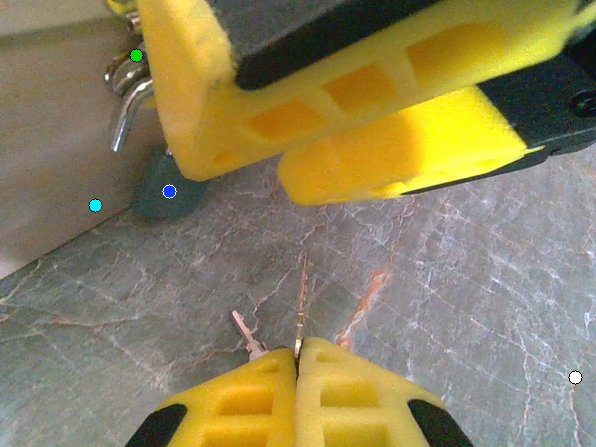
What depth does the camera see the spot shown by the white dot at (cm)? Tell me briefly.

Roughly 14.0 cm.

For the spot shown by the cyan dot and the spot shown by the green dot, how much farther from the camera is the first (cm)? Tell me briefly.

3.6 cm more distance.

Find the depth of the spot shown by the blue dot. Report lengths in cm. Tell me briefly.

That's 12.0 cm.

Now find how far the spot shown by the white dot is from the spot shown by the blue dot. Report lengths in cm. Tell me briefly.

It comes to 16.7 cm.

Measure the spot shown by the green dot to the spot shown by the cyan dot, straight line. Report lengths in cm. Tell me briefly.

They're about 5.5 cm apart.

